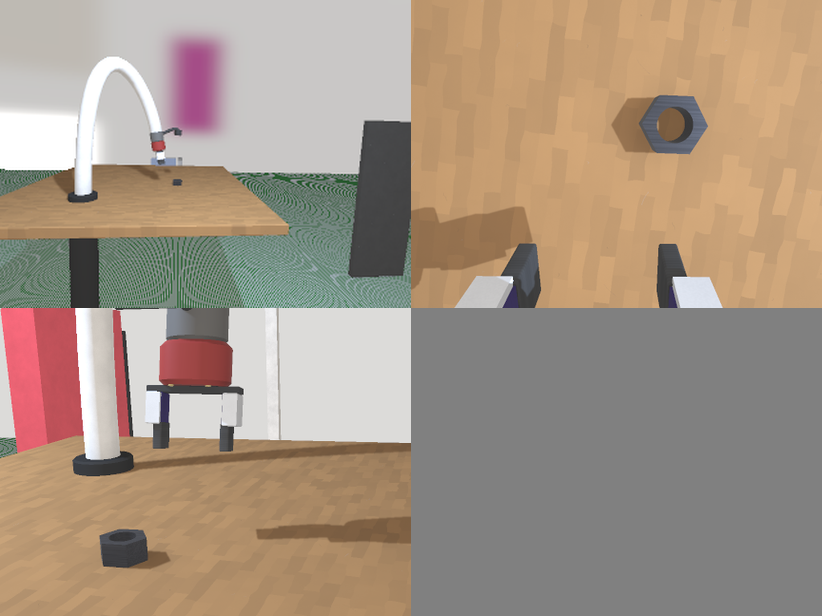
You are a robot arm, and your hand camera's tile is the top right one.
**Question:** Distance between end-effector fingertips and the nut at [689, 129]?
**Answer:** 11.1 cm.

